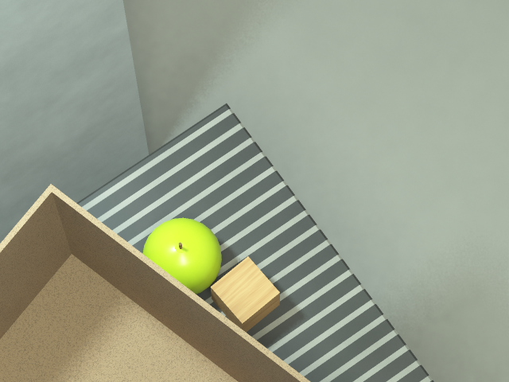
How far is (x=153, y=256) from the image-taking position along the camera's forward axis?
1.681 meters

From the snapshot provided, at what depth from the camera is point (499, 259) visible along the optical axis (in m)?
2.394

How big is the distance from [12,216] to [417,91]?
48.9cm

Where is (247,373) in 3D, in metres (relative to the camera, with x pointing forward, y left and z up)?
(1.641, 0.005, -0.138)

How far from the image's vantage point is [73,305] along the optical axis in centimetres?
171.8

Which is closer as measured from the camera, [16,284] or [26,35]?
[16,284]

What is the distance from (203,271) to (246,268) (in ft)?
0.114

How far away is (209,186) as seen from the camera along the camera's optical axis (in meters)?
1.749

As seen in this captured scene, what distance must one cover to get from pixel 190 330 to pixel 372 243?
768 millimetres

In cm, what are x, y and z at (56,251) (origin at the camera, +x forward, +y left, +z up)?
(168.8, 15.4, -4.7)

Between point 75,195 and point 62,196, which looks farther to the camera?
point 75,195

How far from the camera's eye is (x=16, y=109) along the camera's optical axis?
6.677 feet

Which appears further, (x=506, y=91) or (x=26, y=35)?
(x=506, y=91)

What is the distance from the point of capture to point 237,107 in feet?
8.035

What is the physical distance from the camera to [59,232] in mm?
1659

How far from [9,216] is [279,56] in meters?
0.385

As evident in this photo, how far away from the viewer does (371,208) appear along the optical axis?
241.3 centimetres
